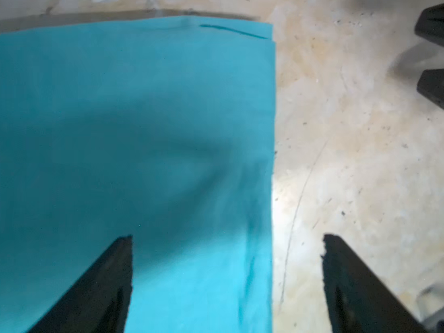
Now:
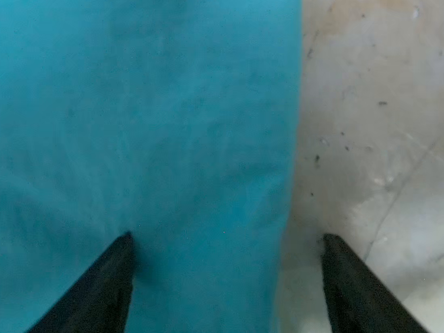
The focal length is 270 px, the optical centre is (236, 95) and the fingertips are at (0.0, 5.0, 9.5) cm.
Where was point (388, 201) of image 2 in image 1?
[307, 174]
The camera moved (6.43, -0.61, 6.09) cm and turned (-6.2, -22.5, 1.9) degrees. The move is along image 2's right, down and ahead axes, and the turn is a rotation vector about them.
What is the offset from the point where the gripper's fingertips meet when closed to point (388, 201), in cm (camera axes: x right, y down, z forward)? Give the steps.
Match in image 1: (307, 174)
Lens distortion: small
Without the rotation = (307, 174) rotated by (6.2, 22.5, -1.9) degrees = (440, 151)
Shift in x = 440 − 388 = 52 px
Pixels from centre = 440 − 236 = 204 px
Depth = (focal length × move right − pixels from centre × move ahead) ÷ shift = (270 × 6.43 − 204 × 6.09) ÷ 52 = (1736.1 − 1242.36) ÷ 52 = 493.74 ÷ 52 = 9.5 cm
Right of the camera ≈ 5.3 cm
Down from the camera ≈ 3.5 cm
Offset = (right, down, depth) − fingertips = (5.3, 3.5, 9.5) − (0.0, 5.0, 9.5) = (5.3, -1.5, 0.0) cm
Would the fingertips close on that exact spot? no
